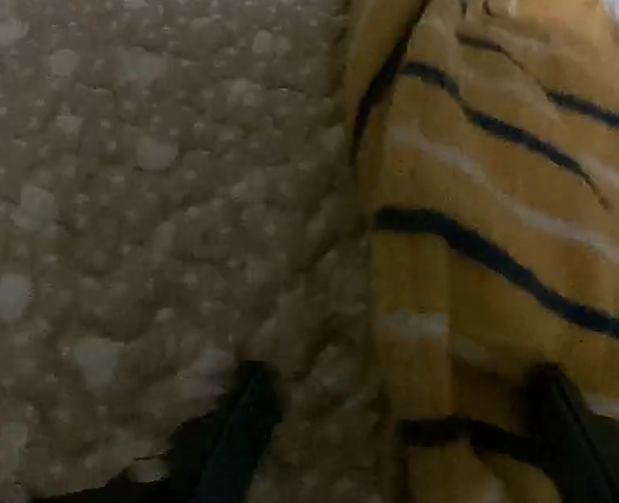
Report the depth value at the point at (385, 216). Give it in meters.
In this image, the depth of the point at (385, 216) is roughly 0.111 m.
Tell me how far into the scene the point at (600, 429) sits, measured from the camera. Give it in meters.
By my estimate, the point at (600, 429) is 0.078 m from the camera.
Need depth of the point at (283, 465) from the camera. Give it in meters.
Measured from the camera, the point at (283, 465) is 0.114 m away.
Ranking the point at (555, 5) and the point at (522, 308) by distance from the camera, which comes out farther?
Between the point at (555, 5) and the point at (522, 308), the more distant from the lens is the point at (555, 5).
Say the depth of the point at (427, 447). Give it in meters.
The camera sees the point at (427, 447) at a depth of 0.098 m.
From the camera, how far is the point at (446, 414)? Give it in meters.
The z-distance from the camera to the point at (446, 414) is 0.098 m.
